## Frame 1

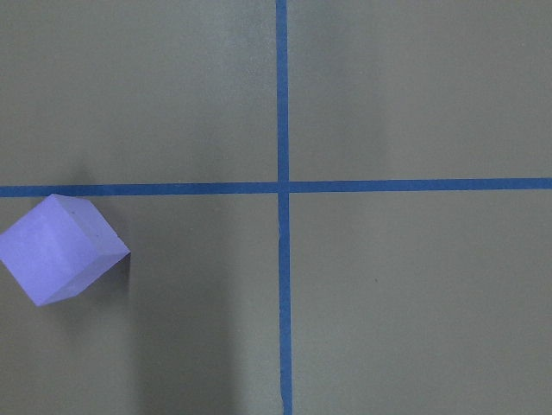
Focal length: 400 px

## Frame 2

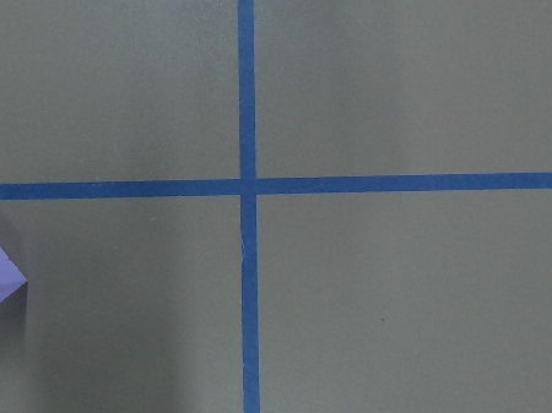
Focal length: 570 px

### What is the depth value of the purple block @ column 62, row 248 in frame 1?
Maybe 0.293 m.

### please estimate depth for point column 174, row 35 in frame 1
0.364 m from the camera.

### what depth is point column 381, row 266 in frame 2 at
0.355 m, roughly.

